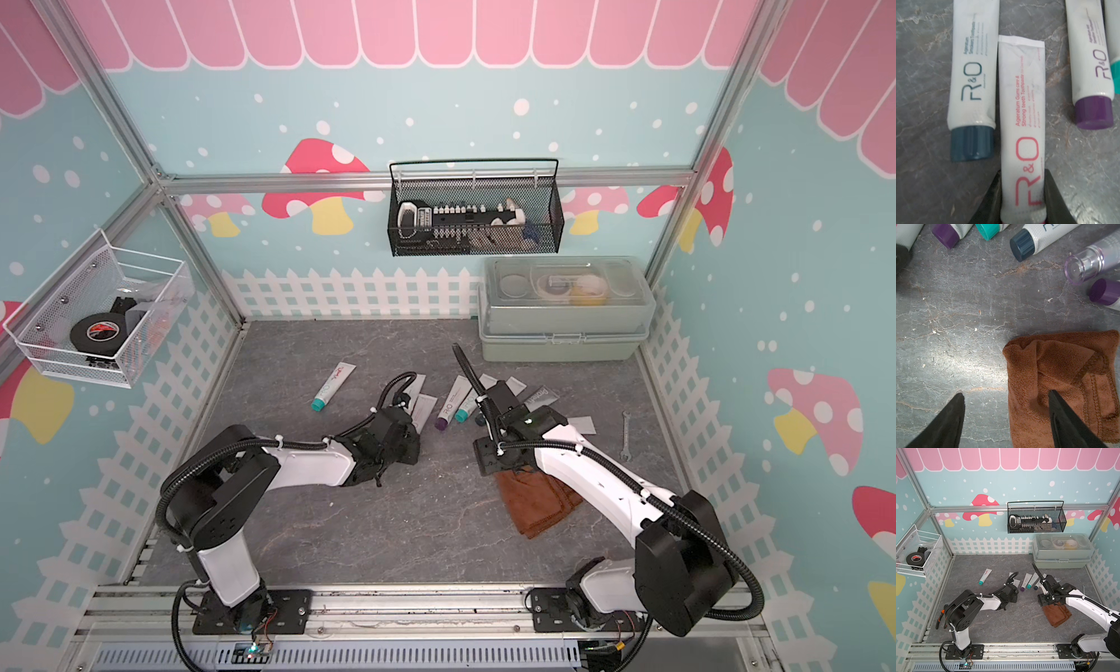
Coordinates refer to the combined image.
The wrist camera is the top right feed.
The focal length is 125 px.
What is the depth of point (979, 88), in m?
0.085
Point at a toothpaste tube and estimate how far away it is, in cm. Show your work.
Position in the image: (1021, 116)
Edges: (1000, 129), (1045, 129)
Size in the image = 1045 - 1000 = 45 px
Actual size ≈ 3.1 cm
Depth = focal length * actual size / size in the image = 125 * 3.1 / 45 = 8.6 cm
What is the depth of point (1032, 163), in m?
0.078
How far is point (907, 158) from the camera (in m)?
0.093
